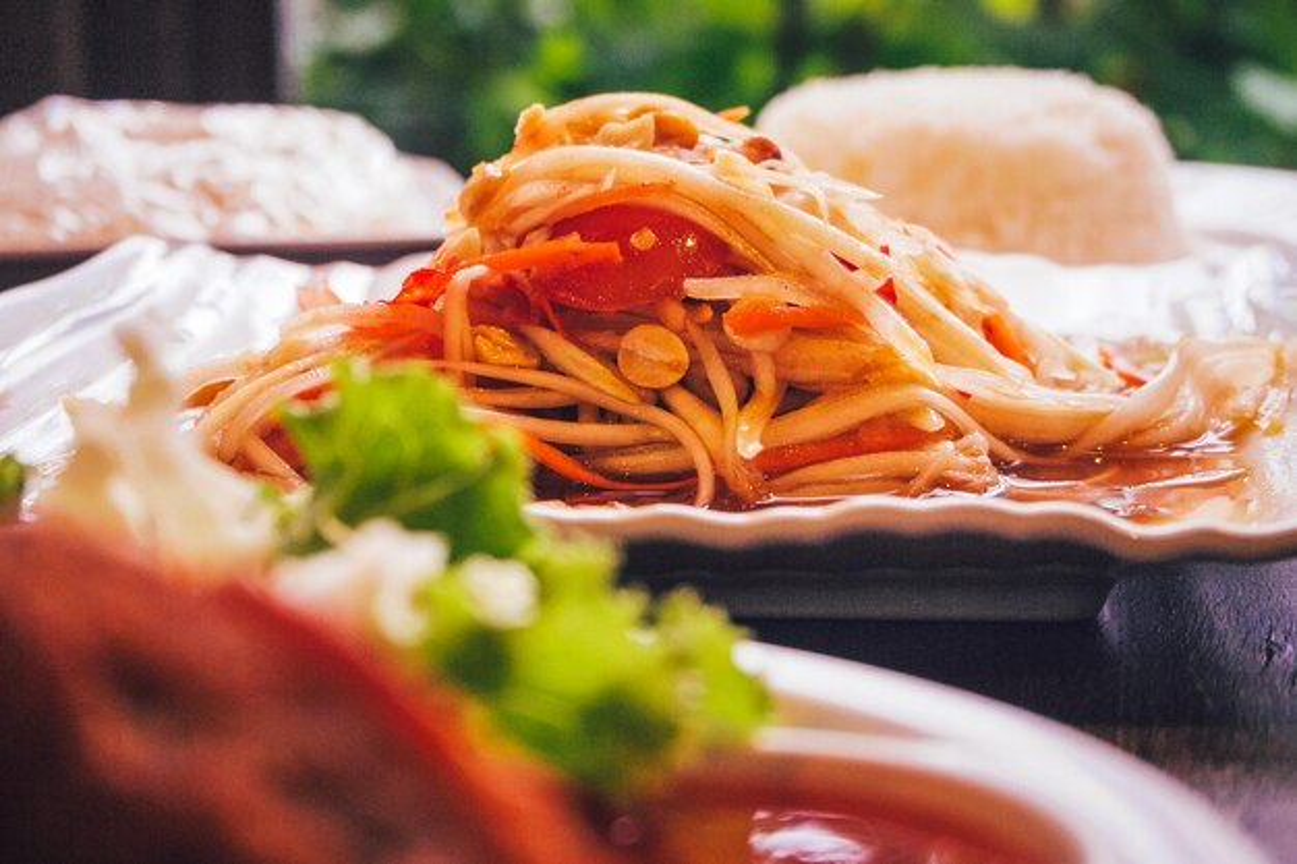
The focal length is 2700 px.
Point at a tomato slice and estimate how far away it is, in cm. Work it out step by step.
Location: (639, 264)
Edge pixels: (531, 280), (722, 241)
Size in pixels = √((722 - 531)² + (280 - 241)²) = 195 px
Actual size ≈ 3.5 cm
Distance from the camera = focal length · actual size / size in pixels = 2700 · 3.5 / 195 = 48.5 cm
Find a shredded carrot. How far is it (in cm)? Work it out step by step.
Location: (840, 446)
Edge pixels: (753, 463), (925, 432)
Size in pixels = √((925 - 753)² + (463 - 432)²) = 175 px
Actual size ≈ 3.1 cm
Distance from the camera = focal length · actual size / size in pixels = 2700 · 3.1 / 175 = 47.8 cm
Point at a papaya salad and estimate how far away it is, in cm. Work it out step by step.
Location: (746, 342)
Edge pixels: (315, 293), (1285, 409)
Size in pixels = √((1285 - 315)² + (409 - 293)²) = 977 px
Actual size ≈ 17.8 cm
Distance from the camera = focal length · actual size / size in pixels = 2700 · 17.8 / 977 = 49.2 cm
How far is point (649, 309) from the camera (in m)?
0.496
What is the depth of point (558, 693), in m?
0.275
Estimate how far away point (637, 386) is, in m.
0.492
